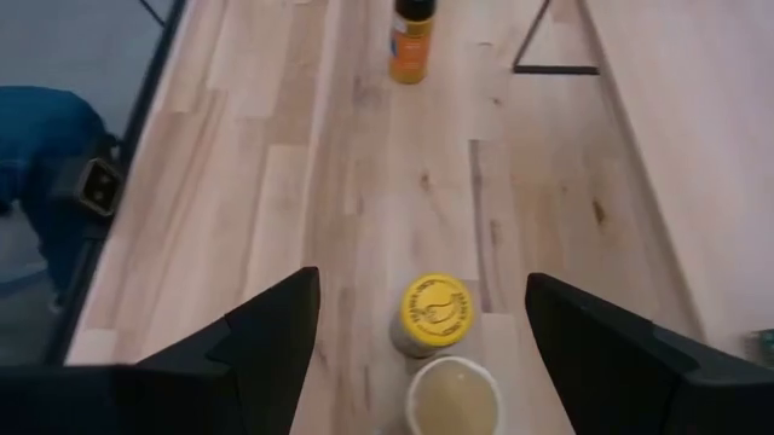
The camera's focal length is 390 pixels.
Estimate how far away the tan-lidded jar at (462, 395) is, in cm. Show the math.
Physical span ≈ 5.7 cm
Edge pixels: (406, 395), (501, 395)
Span in the image = 501 - 406 = 95 px
Distance = focal length · physical span / span in the image = 390 · 5.7 / 95 = 23.4 cm
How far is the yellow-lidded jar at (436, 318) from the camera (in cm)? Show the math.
Physical span ≈ 4.8 cm
Edge pixels: (400, 303), (467, 332)
Span in the image = √((467 - 400)² + (332 - 303)²) = 73 px
Distance = focal length · physical span / span in the image = 390 · 4.8 / 73 = 25.6 cm
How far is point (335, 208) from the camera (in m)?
0.405
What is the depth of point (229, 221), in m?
0.393
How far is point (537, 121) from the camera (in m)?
0.465
